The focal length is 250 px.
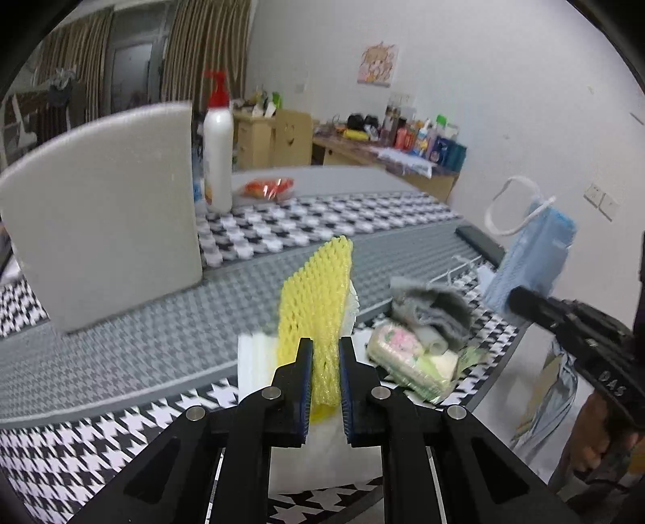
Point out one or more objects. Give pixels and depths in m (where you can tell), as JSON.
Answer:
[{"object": "white foam sheet", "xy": [258, 363], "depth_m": 0.166}, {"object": "red snack packet", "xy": [266, 188], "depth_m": 0.362}, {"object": "floral tissue pack", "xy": [407, 355], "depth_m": 0.165}, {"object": "grey cloth", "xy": [431, 306], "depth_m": 0.194}, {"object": "yellow foam net sleeve", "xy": [319, 290]}]

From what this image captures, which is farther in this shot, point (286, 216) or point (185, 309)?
point (286, 216)

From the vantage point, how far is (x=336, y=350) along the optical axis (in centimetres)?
12.1

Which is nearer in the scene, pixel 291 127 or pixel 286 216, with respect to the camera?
pixel 286 216

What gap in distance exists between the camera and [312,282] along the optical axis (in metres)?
0.16

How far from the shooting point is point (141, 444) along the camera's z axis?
0.10 metres

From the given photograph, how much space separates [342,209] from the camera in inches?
15.22

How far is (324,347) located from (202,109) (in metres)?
3.81

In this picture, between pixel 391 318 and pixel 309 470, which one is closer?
pixel 309 470

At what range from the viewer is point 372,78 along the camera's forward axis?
1.17m

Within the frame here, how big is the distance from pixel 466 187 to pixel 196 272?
1.23 meters

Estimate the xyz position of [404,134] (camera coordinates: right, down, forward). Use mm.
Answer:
(398, -727, 1030)

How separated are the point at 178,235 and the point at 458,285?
31.2 cm

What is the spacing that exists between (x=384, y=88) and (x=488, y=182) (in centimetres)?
84.9

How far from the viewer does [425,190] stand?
91.6 centimetres

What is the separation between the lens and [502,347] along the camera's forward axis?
8.53 inches

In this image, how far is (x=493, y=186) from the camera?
89.4cm

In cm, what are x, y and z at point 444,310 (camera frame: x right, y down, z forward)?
(10.2, 2.6, 19.3)
